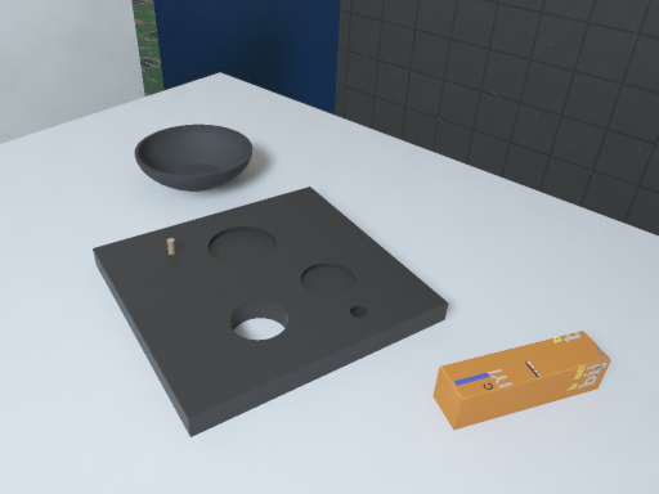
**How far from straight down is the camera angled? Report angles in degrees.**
54

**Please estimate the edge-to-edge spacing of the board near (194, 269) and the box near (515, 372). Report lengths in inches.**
1.8

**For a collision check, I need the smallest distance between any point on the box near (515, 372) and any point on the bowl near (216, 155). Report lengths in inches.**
9.5

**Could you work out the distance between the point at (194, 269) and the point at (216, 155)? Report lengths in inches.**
6.8

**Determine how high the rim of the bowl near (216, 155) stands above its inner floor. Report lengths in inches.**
1.0

